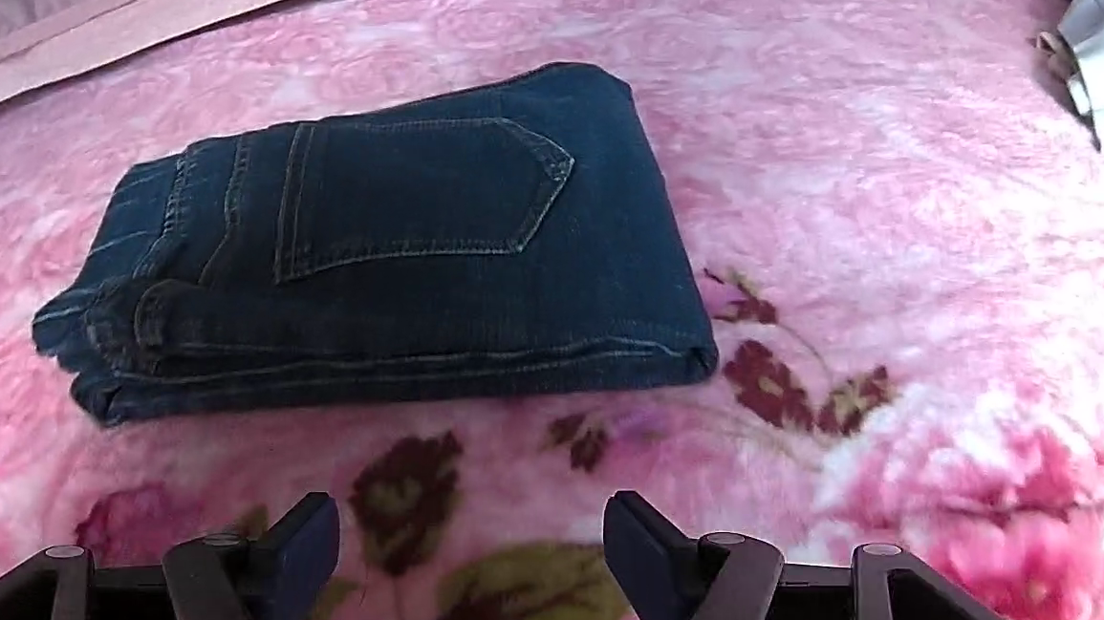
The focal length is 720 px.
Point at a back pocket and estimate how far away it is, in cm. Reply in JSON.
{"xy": [453, 183], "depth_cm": 35.2}
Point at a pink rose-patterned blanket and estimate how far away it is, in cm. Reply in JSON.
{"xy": [973, 326], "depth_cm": 27.2}
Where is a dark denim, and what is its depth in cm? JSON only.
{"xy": [485, 240], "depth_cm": 32.8}
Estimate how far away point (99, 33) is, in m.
0.70
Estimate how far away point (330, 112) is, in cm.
54.5
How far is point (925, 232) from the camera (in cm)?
32.0
